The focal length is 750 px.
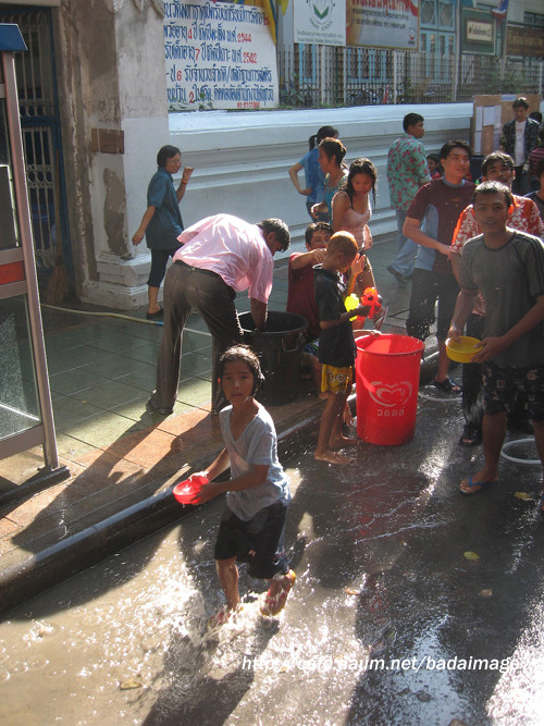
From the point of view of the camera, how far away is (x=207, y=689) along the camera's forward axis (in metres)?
3.12

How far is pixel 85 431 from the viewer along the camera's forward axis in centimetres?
536

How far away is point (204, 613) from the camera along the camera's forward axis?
142 inches

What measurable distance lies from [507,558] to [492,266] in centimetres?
165

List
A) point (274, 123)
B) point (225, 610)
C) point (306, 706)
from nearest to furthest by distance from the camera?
point (306, 706), point (225, 610), point (274, 123)

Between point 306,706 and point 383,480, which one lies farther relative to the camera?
point 383,480

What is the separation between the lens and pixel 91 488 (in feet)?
14.9

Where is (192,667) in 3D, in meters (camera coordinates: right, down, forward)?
(-0.34, 1.31, 3.25)

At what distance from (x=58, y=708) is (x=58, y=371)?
3.83m

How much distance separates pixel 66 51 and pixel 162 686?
6.93m

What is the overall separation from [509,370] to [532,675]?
1814 mm

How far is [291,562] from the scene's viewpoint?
13.1 feet

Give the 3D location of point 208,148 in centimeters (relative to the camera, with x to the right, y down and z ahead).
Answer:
(-78, -261, 919)

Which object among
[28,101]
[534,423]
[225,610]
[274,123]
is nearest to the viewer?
[225,610]

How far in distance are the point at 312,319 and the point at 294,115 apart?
5.58 m

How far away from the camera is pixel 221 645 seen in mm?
3379

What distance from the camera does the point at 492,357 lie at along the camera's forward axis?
445 centimetres

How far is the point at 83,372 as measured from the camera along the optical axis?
6469 mm

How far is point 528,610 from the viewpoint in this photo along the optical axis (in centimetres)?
358

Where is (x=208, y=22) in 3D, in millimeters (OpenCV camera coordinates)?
(-784, -4195, 9289)

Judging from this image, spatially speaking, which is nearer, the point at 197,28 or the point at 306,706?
the point at 306,706

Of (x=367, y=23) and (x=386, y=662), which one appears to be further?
(x=367, y=23)

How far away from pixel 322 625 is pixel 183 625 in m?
0.65
